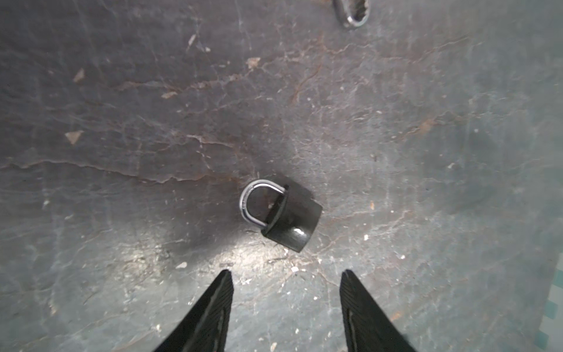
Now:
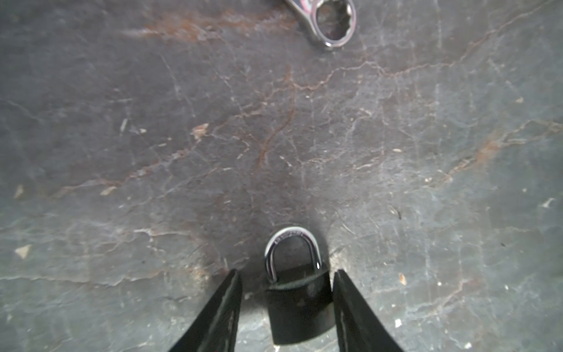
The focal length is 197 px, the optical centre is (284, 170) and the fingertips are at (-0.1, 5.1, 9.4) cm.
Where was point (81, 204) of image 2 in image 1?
[141, 102]
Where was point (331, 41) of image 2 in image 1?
[353, 20]
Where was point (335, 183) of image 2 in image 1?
[340, 127]
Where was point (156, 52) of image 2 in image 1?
out of view
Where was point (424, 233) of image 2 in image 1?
[387, 174]
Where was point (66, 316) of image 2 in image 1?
[109, 207]
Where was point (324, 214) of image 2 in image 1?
[331, 149]
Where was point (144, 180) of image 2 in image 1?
[202, 92]
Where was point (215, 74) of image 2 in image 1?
[270, 20]
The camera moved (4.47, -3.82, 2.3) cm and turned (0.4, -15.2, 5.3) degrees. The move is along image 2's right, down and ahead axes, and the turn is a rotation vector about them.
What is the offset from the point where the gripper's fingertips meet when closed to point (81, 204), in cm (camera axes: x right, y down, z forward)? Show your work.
Same point in image 1: (141, 102)
Lens distortion: small
Without the rotation = (141, 102) rotated by (-0.4, 15.2, -5.3) degrees = (205, 122)
Disparity in x = 205 - 81 = 124 px
Pixels from centre = 205 - 284 = -79 px
Depth = (focal length × move right - pixels from centre × move ahead) / disparity = (197 × 4.47 - (-79) × 2.3) / 124 = (880.59 - (-181.7)) / 124 = 1062.29 / 124 = 8.6 cm
Right of the camera = (x - centre x) × depth / focal length = (81 - 284) × 8.6 / 197 = -8.9 cm
Down from the camera = (y - centre y) × depth / focal length = (204 - 170) × 8.6 / 197 = 1.5 cm
From the fingertips = (right, down, depth) - fingertips = (-8.9, 1.5, 8.6) - (-0.1, 5.1, 9.4) = (-8.8, -3.6, -0.8) cm
Between the fingers? no
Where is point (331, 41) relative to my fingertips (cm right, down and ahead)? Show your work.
Same point in image 1: (353, 20)
Lens distortion: small
Without the rotation = (353, 20) rotated by (-0.4, 15.2, -5.3) degrees = (402, -7)
Disparity in x = 402 - 331 = 71 px
Pixels from centre = 402 - 284 = 118 px
Depth = (focal length × move right - pixels from centre × move ahead) / disparity = (197 × 4.47 - 118 × 2.3) / 71 = (880.59 - 271.4) / 71 = 609.19 / 71 = 8.6 cm
Right of the camera ≈ 2.0 cm
Down from the camera ≈ -5.2 cm
From the fingertips = (right, down, depth) - fingertips = (2.0, -5.2, 8.6) - (-0.1, 5.1, 9.4) = (2.1, -10.3, -0.8) cm
Between the fingers? no
